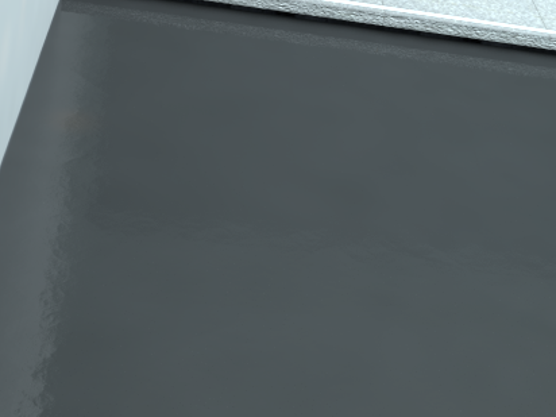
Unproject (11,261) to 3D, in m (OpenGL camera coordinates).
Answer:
(-0.44, -0.08, -2.05)

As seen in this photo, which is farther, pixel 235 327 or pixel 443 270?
pixel 443 270

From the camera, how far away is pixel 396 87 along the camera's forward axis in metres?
2.81

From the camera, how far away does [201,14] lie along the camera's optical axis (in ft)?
9.76

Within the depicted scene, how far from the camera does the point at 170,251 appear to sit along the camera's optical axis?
214 centimetres

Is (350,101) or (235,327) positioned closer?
(235,327)

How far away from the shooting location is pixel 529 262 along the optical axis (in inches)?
89.8

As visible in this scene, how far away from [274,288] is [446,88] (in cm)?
95

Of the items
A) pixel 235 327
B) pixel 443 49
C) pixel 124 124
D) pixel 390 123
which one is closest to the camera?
pixel 235 327

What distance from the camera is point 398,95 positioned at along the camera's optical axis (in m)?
2.78

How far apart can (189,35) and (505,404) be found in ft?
4.30

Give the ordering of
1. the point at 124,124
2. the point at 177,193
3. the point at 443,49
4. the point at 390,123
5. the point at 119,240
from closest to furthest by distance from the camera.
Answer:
the point at 119,240 → the point at 177,193 → the point at 124,124 → the point at 390,123 → the point at 443,49

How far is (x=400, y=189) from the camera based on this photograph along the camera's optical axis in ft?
7.97

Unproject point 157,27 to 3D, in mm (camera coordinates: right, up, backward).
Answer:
(-289, 434, -2871)

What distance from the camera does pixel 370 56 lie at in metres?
2.93

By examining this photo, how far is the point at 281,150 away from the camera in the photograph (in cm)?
249

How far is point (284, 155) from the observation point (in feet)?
8.10

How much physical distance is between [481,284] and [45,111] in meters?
0.95

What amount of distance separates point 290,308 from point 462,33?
1.25 metres

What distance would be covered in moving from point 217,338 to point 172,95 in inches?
31.3

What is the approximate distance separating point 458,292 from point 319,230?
288mm

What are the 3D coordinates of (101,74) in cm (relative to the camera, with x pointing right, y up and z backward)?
(-38, 29, -263)

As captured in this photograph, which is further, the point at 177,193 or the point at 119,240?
the point at 177,193
